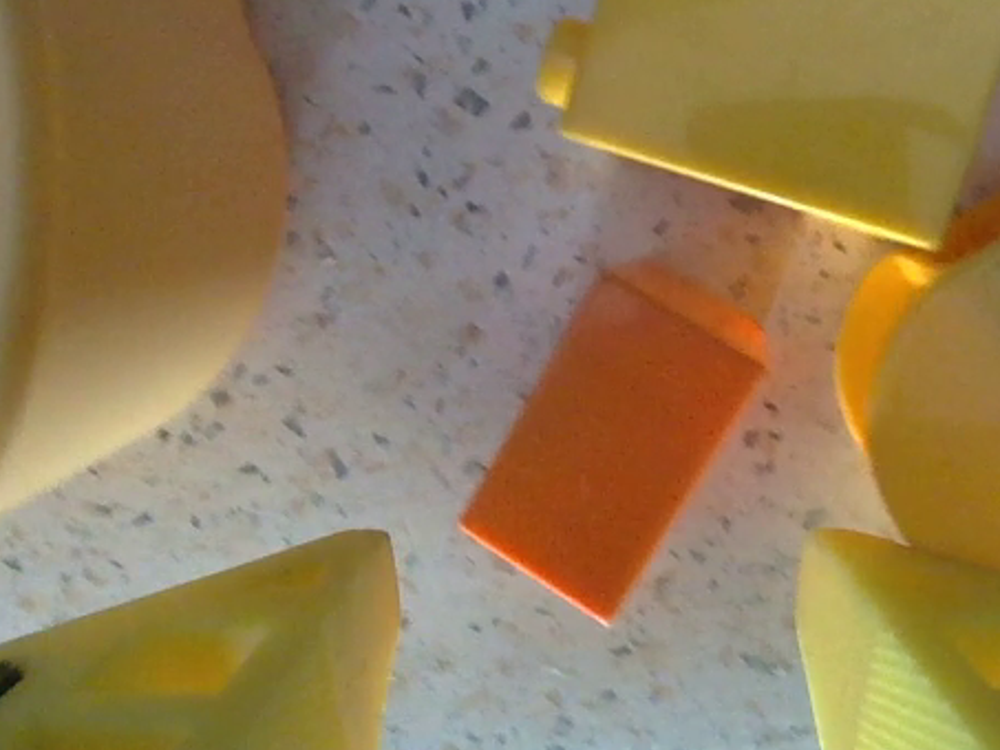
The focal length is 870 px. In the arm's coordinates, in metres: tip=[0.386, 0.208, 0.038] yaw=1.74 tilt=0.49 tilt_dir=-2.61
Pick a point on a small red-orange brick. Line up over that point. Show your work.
Small red-orange brick: at (614, 468)
Going straight down, the gripper lands at: (596, 574)
Gap right in the image ~ 0.003 m
Gap up in the image ~ 0.013 m
Image right, in the arm's axes = (cos(yaw), sin(yaw)) = (cos(1.74), sin(1.74)) = (-0.168, 0.986)
Image up, in the arm's axes = (-sin(yaw), cos(yaw)) = (-0.986, -0.168)
Move = gap right * image right + gap up * image up = 0.003 * (-0.168, 0.986) + 0.013 * (-0.986, -0.168) = (-0.013, 0.001) m
New position = tip + move = (0.386, 0.208) + (-0.013, 0.001) = (0.373, 0.209) m
Length of the move = sqrt((-0.013)**2 + 0.001**2) = 0.013 m
Already lined up (within 0.02 m)? 0.013 < 0.02, so yes
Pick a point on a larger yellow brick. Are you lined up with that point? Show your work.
Larger yellow brick: at (802, 36)
Going straight down, the gripper lands at: (596, 574)
Gap right in the image ~ 0.022 m
Gap up in the image ~ 0.055 m
Image right, in the arm's axes = (cos(yaw), sin(yaw)) = (cos(1.74), sin(1.74)) = (-0.168, 0.986)
Image up, in the arm's axes = (-sin(yaw), cos(yaw)) = (-0.986, -0.168)
Move = gap right * image right + gap up * image up = 0.022 * (-0.168, 0.986) + 0.055 * (-0.986, -0.168) = (-0.058, 0.012) m
New position = tip + move = (0.386, 0.208) + (-0.058, 0.012) = (0.328, 0.220) m
Length of the move = sqrt((-0.058)**2 + 0.012**2) = 0.059 m
Lined up (within 0.02 m)? 0.059 >= 0.02, so no
